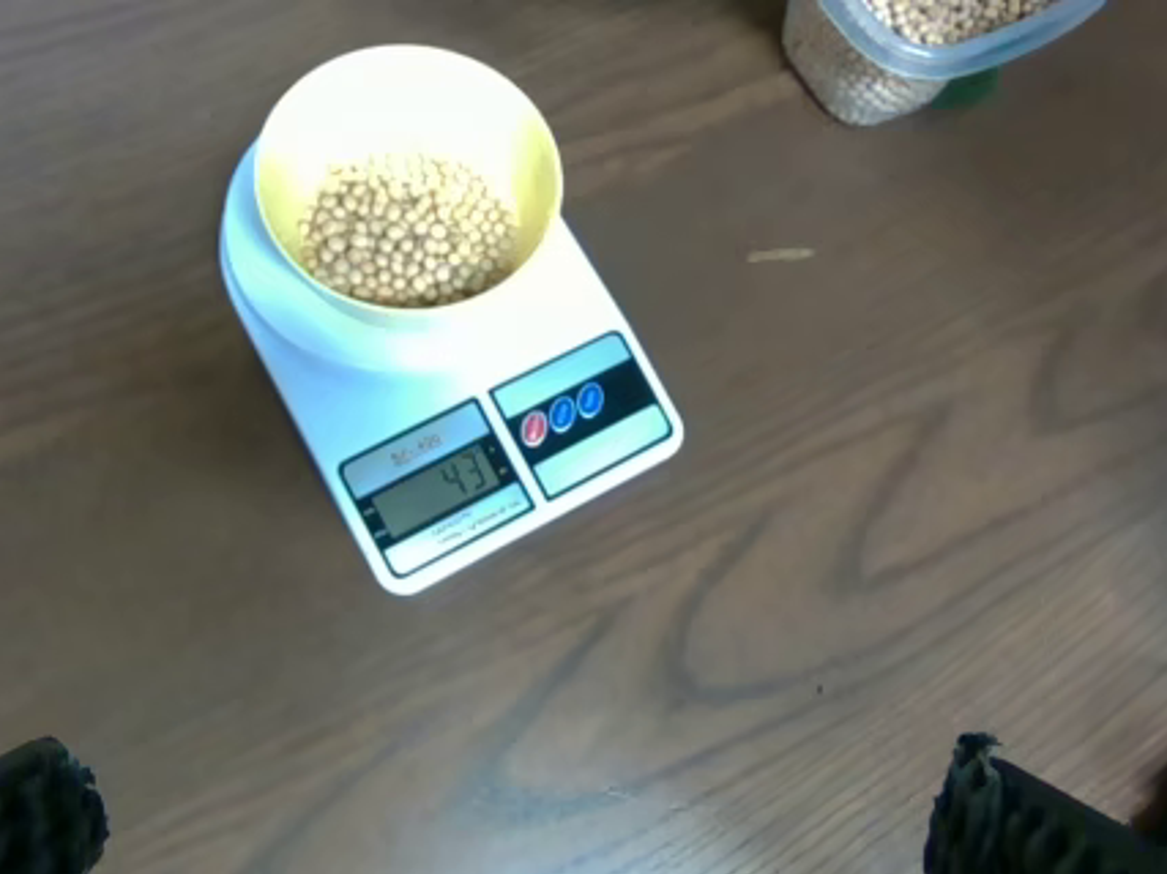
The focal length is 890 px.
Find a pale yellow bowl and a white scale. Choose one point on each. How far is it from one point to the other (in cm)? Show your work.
Pale yellow bowl: at (403, 96), depth ≈ 36.9 cm
White scale: at (465, 449), depth ≈ 38.1 cm
Offset in the image plane ≈ 14.9 cm
Depth offset = 38.1 - 36.9 = 1.2 cm
Distance = √(offset in the image plane² + depth offset²) = √(14.9² + 1.2²) = 14.9 cm
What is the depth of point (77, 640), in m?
0.362
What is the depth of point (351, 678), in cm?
37.0
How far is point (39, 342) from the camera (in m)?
0.394
